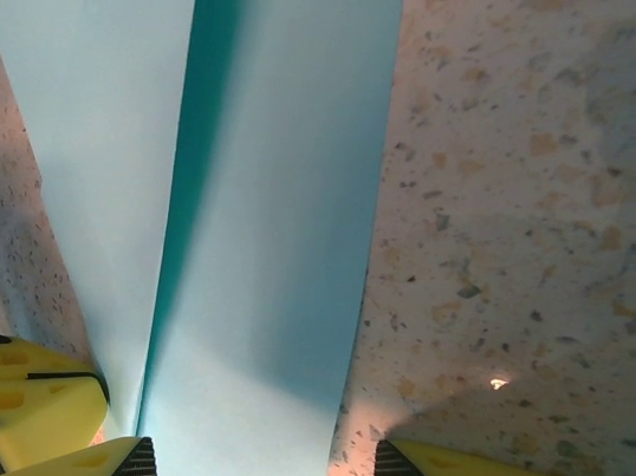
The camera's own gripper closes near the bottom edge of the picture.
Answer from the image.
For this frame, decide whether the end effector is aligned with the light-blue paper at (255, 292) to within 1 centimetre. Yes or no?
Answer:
no
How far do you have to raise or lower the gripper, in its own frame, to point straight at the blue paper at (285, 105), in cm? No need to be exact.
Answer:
6 up
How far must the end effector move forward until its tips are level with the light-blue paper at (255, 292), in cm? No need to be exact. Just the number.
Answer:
2
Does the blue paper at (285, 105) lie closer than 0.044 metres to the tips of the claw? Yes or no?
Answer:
no
